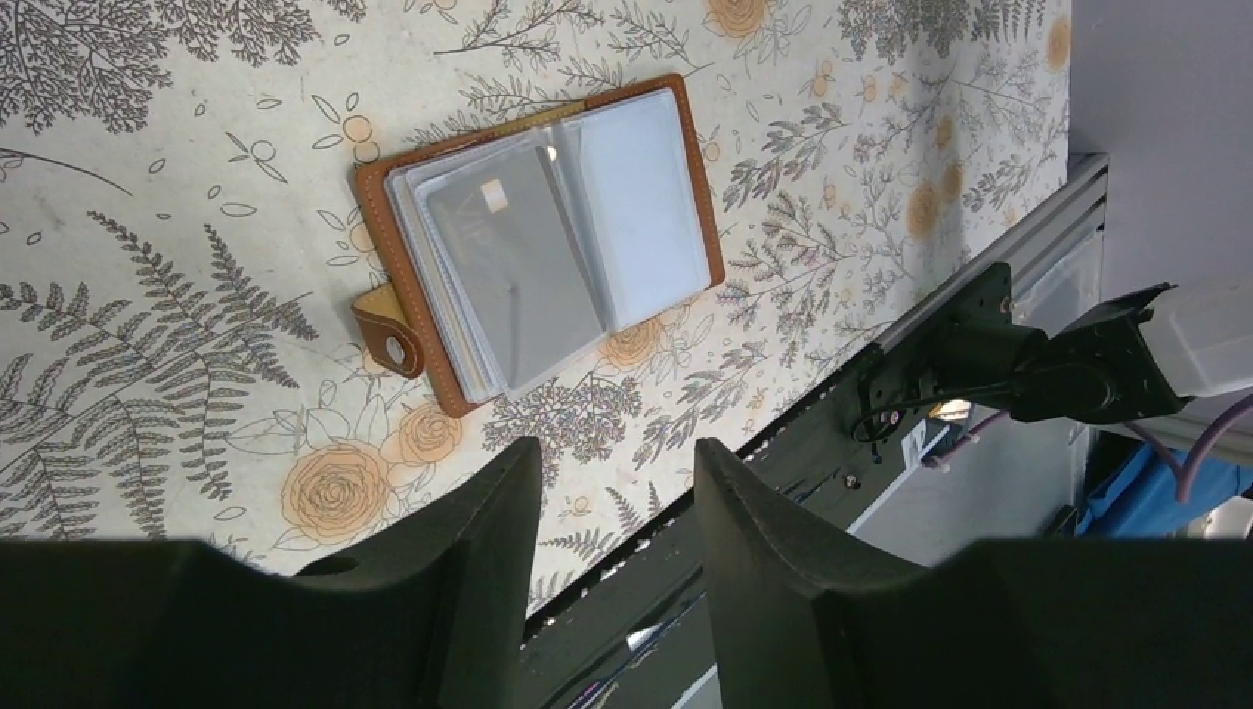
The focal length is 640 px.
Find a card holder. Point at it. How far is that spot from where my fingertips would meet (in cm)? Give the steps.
Where the fingertips would meet: at (620, 441), depth ≈ 14.9 cm
Card holder: at (610, 237), depth ≈ 27.8 cm
Forward = object depth − fingertip depth = 27.8 − 14.9 = 12.9 cm
Right of the fingertips ≈ -0.6 cm
Down from the fingertips ≈ -7.3 cm
Distance = √(forward² + right² + down²) = √(12.9² + (-0.6)² + (-7.3)²) = 14.8 cm
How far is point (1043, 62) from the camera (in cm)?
50.1
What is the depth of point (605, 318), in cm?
28.7
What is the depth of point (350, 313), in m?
0.23
